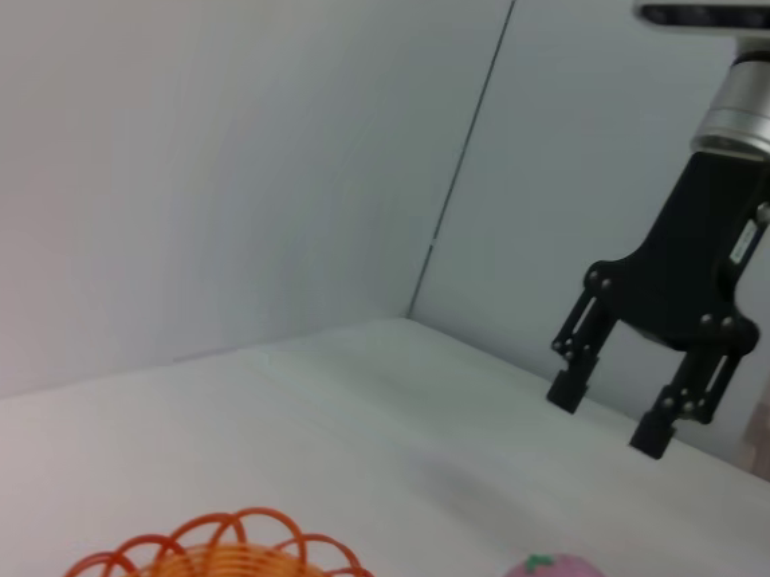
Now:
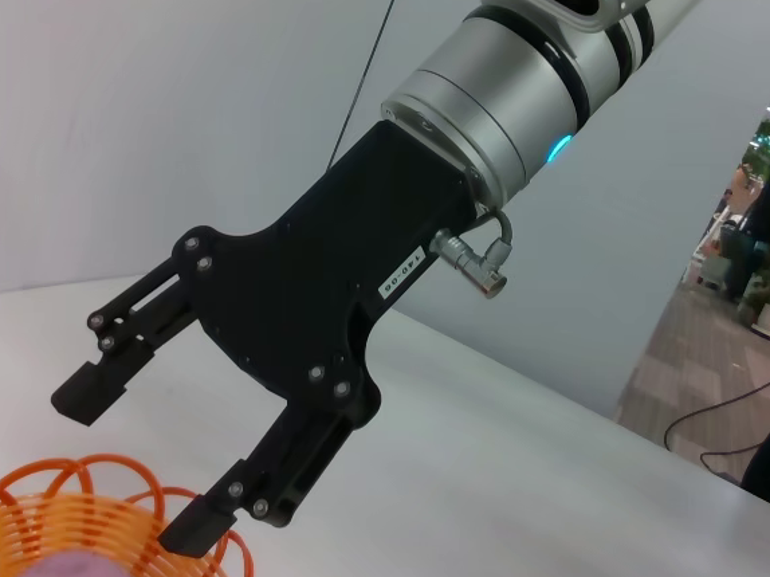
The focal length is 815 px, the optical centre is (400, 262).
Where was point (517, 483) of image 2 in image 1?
[634, 528]
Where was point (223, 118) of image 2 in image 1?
[337, 193]
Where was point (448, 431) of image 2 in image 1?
[564, 478]
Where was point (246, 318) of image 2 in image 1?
moved
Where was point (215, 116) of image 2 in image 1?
[330, 191]
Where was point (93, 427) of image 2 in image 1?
[241, 481]
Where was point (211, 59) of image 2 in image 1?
[325, 142]
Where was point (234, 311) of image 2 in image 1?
moved
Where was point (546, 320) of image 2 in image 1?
[658, 364]
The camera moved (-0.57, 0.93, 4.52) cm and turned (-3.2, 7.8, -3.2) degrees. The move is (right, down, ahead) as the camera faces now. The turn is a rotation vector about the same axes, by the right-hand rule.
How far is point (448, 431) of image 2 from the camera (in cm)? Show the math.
Match in image 1: (564, 478)
Lens distortion: small
Without the rotation = (564, 478) rotated by (3.2, -7.8, 3.2) degrees = (439, 432)
Shift in x = 439 - 448 = -9 px, too small to triangulate
Depth by eye: about 60.9 cm
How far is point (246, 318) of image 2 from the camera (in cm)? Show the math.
Match in image 1: it moved, so can't triangulate
Depth by eye: about 23.2 cm
